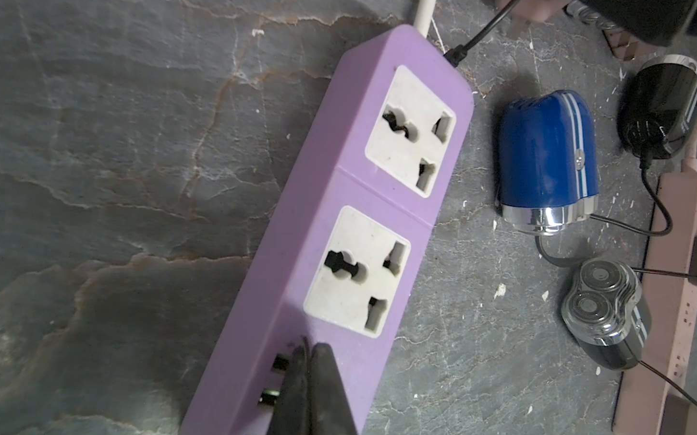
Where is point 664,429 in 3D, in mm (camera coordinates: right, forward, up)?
(245, 304, -155)

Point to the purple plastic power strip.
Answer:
[289, 233]

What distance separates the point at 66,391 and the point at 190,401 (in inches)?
1.49

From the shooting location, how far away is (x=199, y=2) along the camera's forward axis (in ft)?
0.319

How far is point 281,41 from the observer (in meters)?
0.115

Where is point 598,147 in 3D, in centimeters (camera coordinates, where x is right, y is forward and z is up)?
(18.8, 26.6, 5.1)

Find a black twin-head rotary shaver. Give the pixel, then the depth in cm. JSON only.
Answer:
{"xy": [602, 313], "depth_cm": 23.3}

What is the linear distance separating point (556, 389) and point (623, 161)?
181 millimetres

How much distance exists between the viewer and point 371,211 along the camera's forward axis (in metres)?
0.108

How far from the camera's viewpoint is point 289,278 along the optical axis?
96 millimetres

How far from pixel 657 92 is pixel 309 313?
1.033 feet

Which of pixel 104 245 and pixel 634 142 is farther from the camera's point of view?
pixel 634 142

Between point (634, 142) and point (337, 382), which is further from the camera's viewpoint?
point (634, 142)

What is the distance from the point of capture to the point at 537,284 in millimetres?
236

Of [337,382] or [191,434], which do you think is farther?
[191,434]

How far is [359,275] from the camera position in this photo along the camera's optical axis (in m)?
0.112

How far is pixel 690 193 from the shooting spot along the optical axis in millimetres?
324

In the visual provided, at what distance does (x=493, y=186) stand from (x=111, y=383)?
7.82 inches

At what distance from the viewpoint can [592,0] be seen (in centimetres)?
13.5
